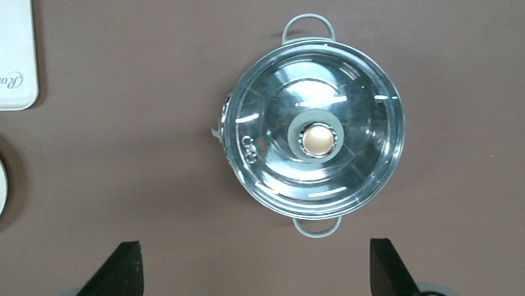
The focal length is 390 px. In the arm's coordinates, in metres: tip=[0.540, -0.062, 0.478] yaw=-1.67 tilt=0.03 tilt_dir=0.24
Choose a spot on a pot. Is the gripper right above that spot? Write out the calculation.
Pot: pixel (314, 138)
Going straight down, the gripper lands at: (275, 119)
Error right in the picture ~ 0.051 m
Error up in the picture ~ -0.007 m
Picture right, in the arm's axes = (cos(yaw), sin(yaw)) = (cos(-1.67), sin(-1.67)) = (-0.099, -0.995)
Picture up, in the arm's axes = (-sin(yaw), cos(yaw)) = (0.995, -0.099)
Move = error right * picture right + error up * picture up = 0.051 * (-0.099, -0.995) + (-0.007) * (0.995, -0.099) = (-0.012, -0.050) m
Goal = tip + move = (0.540, -0.062) + (-0.012, -0.050) = (0.528, -0.112) m
Length of the move = sqrt((-0.012)**2 + (-0.050)**2) = 0.051 m
Lined up (within 0.02 m)? 0.051 >= 0.02, so no
